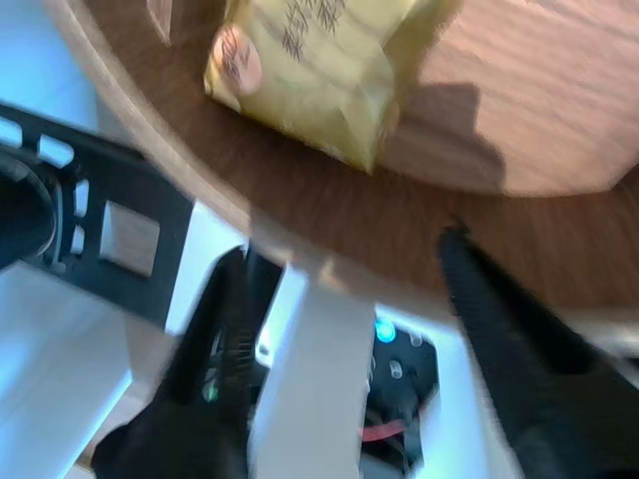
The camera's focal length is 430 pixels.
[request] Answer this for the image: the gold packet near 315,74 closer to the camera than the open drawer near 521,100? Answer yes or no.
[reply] yes
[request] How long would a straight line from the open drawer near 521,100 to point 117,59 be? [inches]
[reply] The segment joining the open drawer near 521,100 and point 117,59 has a length of 7.8 inches.
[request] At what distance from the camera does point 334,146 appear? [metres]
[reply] Point 334,146 sits 0.210 metres from the camera.
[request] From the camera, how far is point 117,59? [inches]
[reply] Point 117,59 appears at a camera distance of 7.0 inches.
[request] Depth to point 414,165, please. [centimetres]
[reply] The distance from the camera to point 414,165 is 26.5 centimetres.
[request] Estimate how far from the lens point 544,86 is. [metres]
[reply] In this image, the depth of point 544,86 is roughly 0.223 metres.
